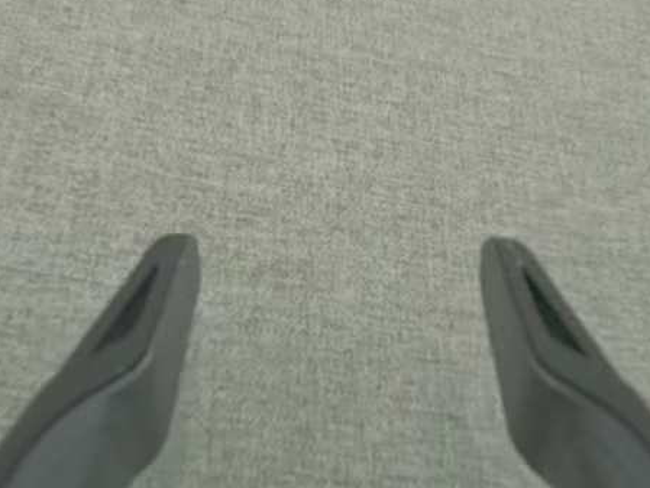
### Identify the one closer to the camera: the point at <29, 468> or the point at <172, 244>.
the point at <29, 468>

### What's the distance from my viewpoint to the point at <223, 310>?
125 mm

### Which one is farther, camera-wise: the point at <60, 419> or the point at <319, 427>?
the point at <319, 427>

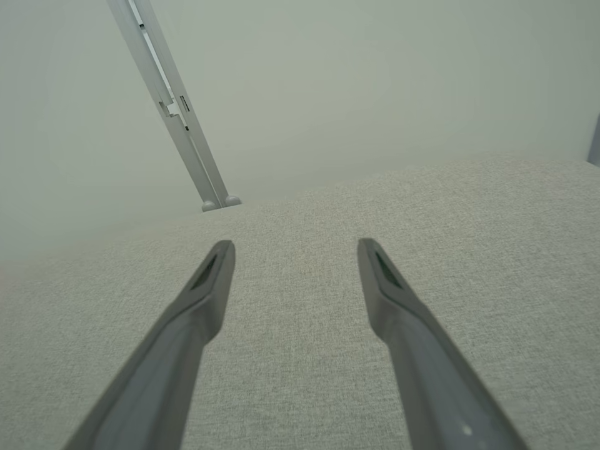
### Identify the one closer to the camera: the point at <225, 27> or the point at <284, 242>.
the point at <284, 242>

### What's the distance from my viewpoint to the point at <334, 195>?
420 mm

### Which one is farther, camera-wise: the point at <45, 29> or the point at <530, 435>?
the point at <45, 29>

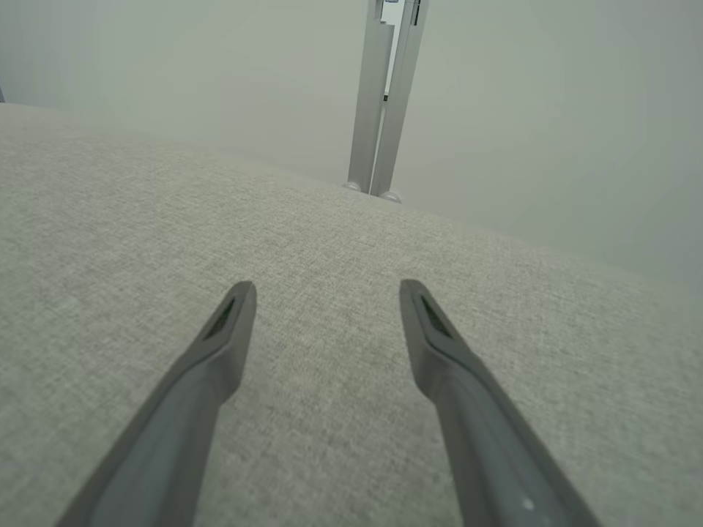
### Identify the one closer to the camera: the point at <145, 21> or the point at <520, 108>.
the point at <520, 108>

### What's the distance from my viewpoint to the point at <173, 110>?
676 mm

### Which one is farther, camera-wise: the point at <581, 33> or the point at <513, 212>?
the point at <513, 212>

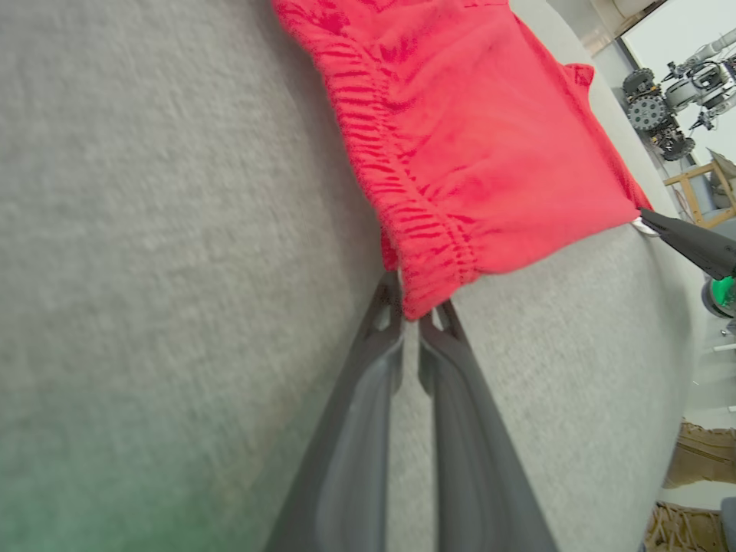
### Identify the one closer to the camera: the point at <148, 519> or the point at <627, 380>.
the point at <148, 519>

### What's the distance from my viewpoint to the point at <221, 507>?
67 mm

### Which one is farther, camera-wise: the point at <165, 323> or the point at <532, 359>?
the point at <532, 359>

